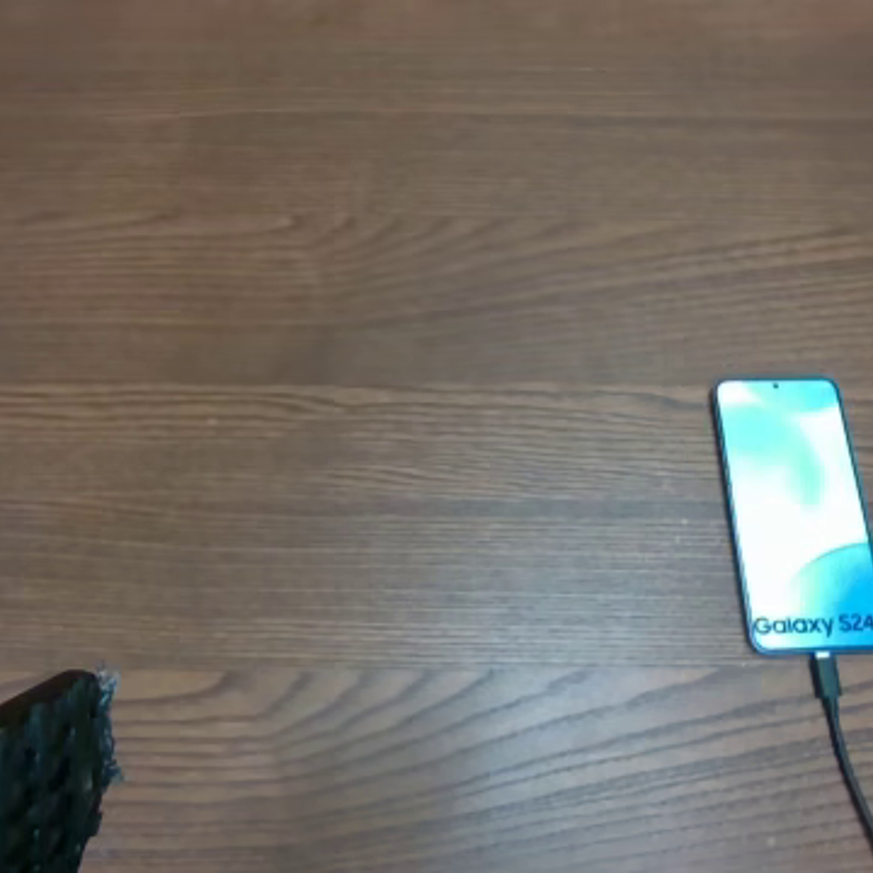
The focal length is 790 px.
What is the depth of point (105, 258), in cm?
49.5
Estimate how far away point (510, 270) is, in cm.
50.2
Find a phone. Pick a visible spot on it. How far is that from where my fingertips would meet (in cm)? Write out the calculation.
Where the fingertips would meet: at (483, 717), depth ≈ 9.5 cm
Phone: at (816, 609), depth ≈ 41.9 cm
Ahead = object depth - fingertip depth = 41.9 - 9.5 = 32.4 cm
Right of the fingertips ≈ 17.4 cm
Down from the fingertips ≈ 5.8 cm
Distance = sqrt(ahead^2 + right^2 + down^2) = sqrt(32.4^2 + 17.4^2 + 5.8^2) = 37.2 cm
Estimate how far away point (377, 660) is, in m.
0.41
